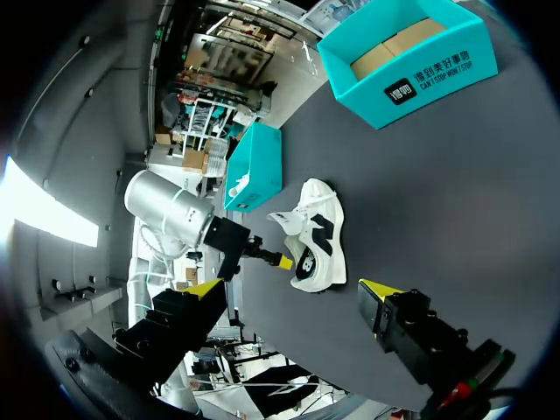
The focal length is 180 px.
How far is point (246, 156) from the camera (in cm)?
94.6
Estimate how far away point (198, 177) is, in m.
4.477
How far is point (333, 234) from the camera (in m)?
0.427
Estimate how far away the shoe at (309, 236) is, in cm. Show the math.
Actual span ≈ 14.0 cm
Endpoints: (286, 245), (341, 226)
Span in the image = √((341 - 286)² + (245 - 226)²) = 58 px
Depth = focal length · actual span / span in the image = 180 · 14.0 / 58 = 43.4 cm
